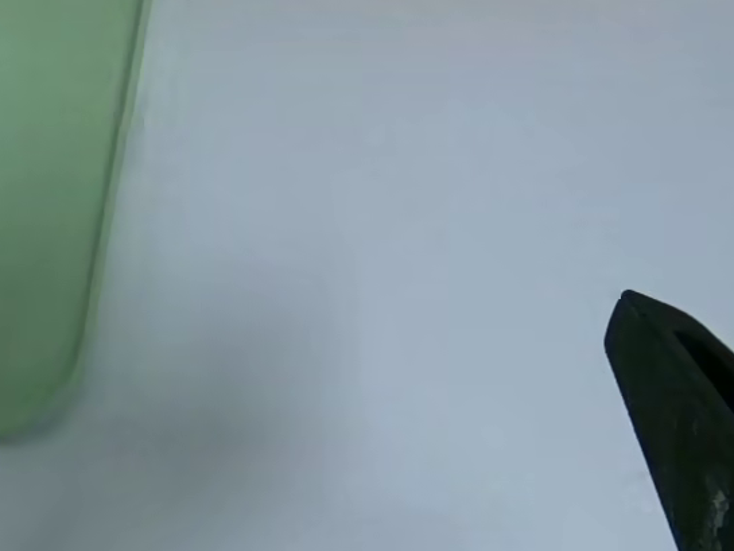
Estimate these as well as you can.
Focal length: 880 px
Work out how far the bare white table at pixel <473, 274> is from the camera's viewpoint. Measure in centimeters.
33.3 centimeters.
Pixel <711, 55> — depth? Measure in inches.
14.9 inches.
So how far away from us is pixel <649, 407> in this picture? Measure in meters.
0.115 meters.
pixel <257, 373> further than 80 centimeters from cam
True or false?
False.
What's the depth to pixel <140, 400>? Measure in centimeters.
29.9 centimeters.
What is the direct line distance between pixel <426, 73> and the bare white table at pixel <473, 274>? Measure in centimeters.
8.3 centimeters.
